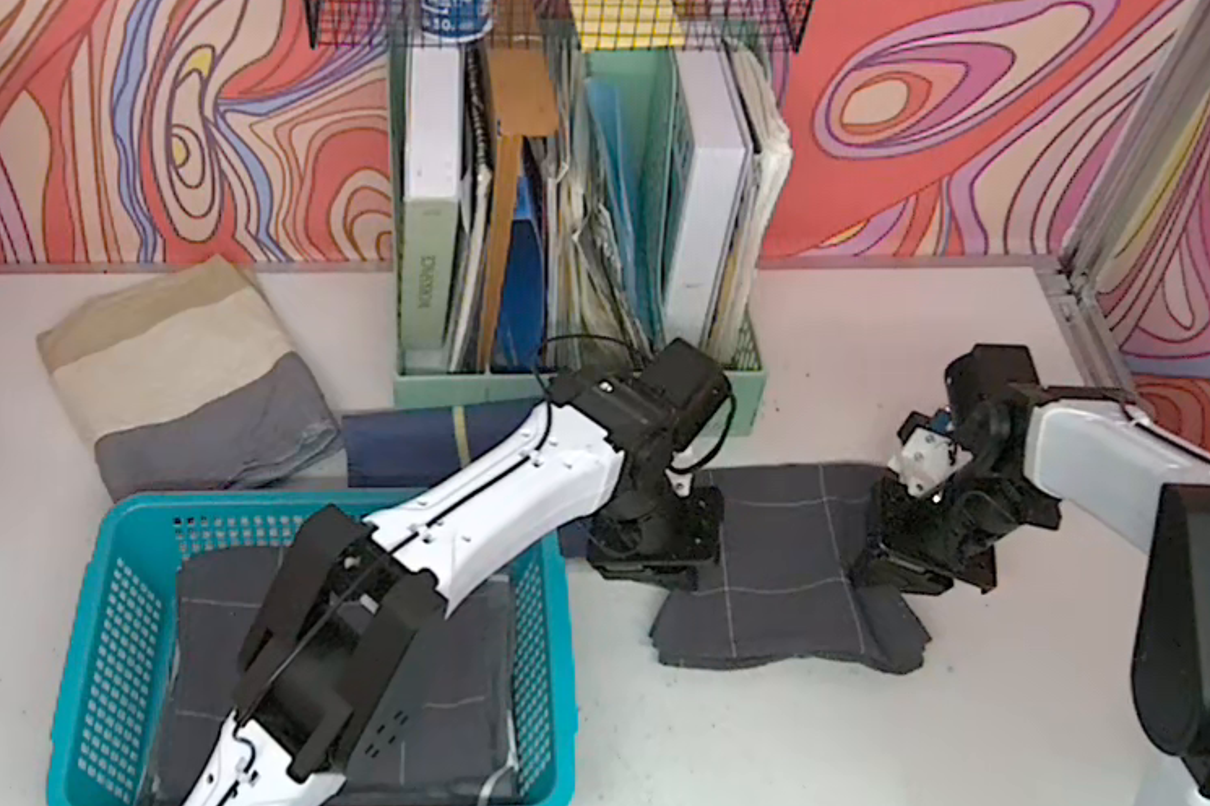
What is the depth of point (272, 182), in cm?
118.7
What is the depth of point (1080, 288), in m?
1.271
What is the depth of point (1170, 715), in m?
0.558
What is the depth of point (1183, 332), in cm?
111.0
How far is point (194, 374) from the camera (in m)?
1.120
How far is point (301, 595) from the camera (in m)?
0.645
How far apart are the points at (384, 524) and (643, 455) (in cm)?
19.8
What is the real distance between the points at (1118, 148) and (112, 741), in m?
1.062
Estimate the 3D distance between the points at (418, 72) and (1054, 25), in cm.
58.2
